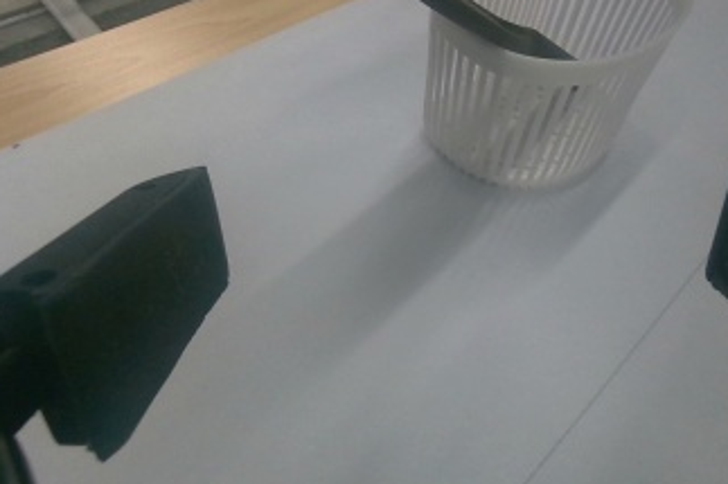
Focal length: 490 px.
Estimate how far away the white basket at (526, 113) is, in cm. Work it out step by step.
Physical size ≈ 10.4 cm
Opposite edges: (429, 73), (647, 73)
Apparent size = 647 − 429 = 218 px
Distance from the camera = focal length × physical size ÷ apparent size = 490 × 10.4 ÷ 218 = 23.4 cm
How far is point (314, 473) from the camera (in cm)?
18.9
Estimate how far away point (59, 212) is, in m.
0.242
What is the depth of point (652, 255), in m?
0.264
